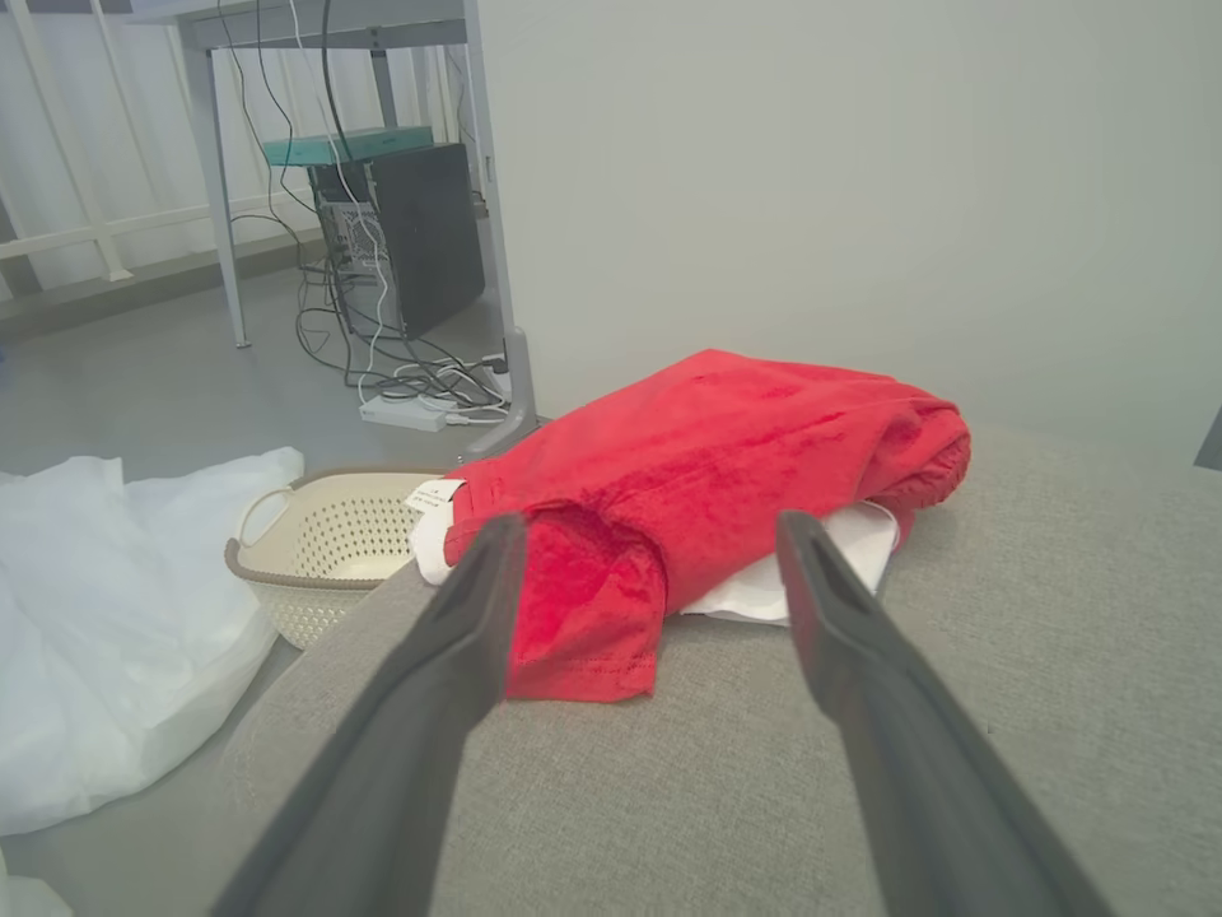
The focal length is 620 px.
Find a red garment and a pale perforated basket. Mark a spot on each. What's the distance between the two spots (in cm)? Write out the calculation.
Red garment: at (653, 482), depth ≈ 27.9 cm
Pale perforated basket: at (331, 545), depth ≈ 85.7 cm
Difference in the image plane ≈ 46.1 cm
Depth difference = 85.7 - 27.9 = 57.8 cm
Distance = √(difference in the image plane² + depth difference²) = √(46.1² + 57.8²) = 73.9 cm
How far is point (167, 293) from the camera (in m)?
2.10
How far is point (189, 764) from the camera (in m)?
0.63
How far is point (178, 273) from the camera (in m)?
2.11
